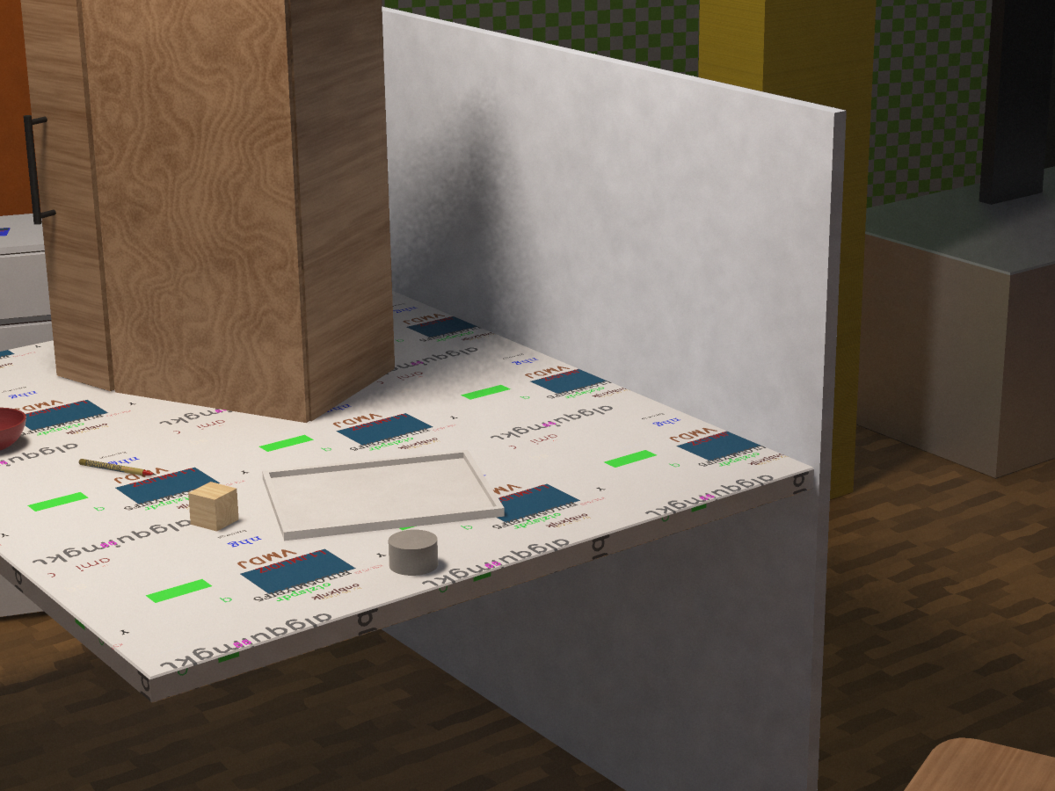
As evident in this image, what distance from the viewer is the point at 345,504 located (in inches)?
96.74

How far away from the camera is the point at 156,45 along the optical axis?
8.665 feet

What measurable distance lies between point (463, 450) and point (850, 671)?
3.617 feet

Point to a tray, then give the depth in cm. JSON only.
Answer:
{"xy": [380, 495], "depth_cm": 248.2}

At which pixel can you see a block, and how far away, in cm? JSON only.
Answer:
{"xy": [213, 506], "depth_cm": 238.2}

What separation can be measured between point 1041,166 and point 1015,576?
4.140 feet

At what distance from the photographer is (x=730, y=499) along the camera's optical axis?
2.48m

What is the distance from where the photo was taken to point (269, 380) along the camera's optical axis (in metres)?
2.73

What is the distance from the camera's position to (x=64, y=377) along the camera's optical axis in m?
2.91

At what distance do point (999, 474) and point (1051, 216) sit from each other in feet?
2.10

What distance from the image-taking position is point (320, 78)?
8.654ft

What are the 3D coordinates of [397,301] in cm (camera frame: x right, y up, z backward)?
(-20.9, 15.1, -324.9)

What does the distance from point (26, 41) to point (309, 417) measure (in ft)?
2.10

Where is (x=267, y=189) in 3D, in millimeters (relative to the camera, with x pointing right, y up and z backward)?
(-339, 269, -2639)

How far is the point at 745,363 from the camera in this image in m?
2.62

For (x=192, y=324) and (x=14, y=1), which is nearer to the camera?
(x=192, y=324)

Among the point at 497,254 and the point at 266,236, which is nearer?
the point at 266,236

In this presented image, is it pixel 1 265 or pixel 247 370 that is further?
pixel 1 265

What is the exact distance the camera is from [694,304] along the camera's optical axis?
8.801 feet
